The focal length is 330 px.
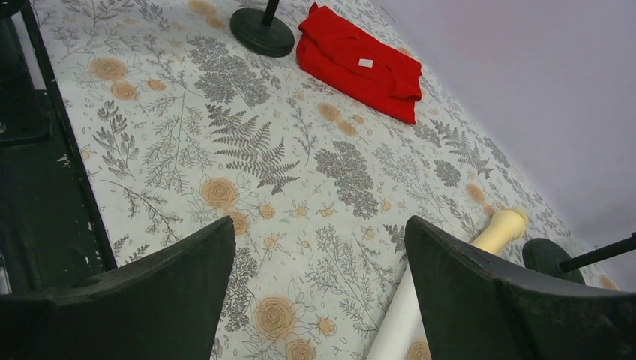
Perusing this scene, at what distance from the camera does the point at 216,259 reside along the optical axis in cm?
12.3

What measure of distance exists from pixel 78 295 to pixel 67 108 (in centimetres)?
37.9

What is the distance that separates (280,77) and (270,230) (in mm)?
273

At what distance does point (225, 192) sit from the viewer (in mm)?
367

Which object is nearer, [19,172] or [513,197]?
[19,172]

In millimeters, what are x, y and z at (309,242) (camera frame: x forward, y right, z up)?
(375, -14, -68)

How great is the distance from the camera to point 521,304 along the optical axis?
62mm

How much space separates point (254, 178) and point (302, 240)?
0.10 m

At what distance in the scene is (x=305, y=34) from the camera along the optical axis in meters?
0.58

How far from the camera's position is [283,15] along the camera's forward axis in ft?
2.08

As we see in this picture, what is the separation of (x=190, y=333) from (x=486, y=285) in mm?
85

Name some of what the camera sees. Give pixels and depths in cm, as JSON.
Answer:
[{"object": "white microphone", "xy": [394, 331], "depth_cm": 32.4}]

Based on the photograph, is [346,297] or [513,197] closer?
[346,297]

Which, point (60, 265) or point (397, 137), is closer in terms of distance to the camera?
point (60, 265)

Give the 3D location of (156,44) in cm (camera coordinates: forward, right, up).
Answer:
(45.2, -23.1, 19.6)

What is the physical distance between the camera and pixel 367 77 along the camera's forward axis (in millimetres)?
595

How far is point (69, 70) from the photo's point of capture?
37.3 cm

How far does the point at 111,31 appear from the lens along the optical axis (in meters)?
0.43
